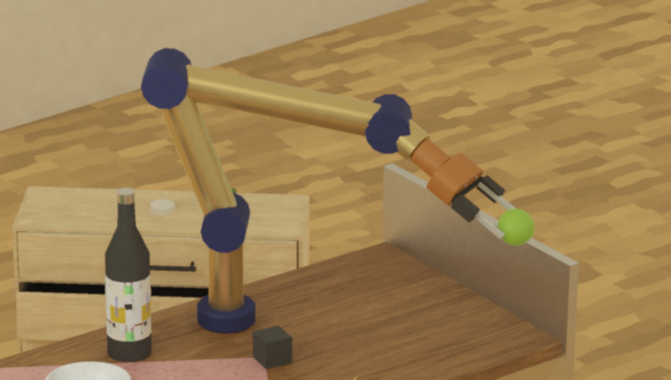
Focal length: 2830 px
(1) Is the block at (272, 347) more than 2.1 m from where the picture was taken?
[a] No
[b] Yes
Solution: [b] Yes
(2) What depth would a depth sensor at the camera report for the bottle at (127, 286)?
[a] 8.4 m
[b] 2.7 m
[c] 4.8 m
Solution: [c] 4.8 m
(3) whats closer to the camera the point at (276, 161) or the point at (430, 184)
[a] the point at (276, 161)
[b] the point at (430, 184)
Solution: [b] the point at (430, 184)
